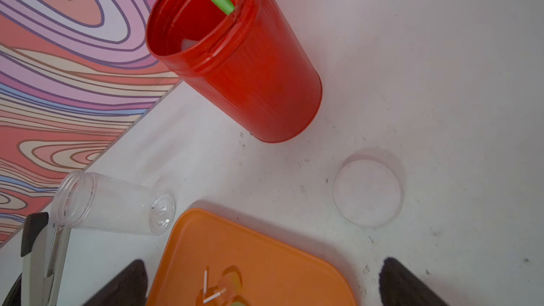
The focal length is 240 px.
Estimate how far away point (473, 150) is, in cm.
18.9
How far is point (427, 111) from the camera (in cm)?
21.7
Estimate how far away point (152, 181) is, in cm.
38.3
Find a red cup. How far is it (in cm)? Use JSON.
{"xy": [247, 65], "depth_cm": 18.6}
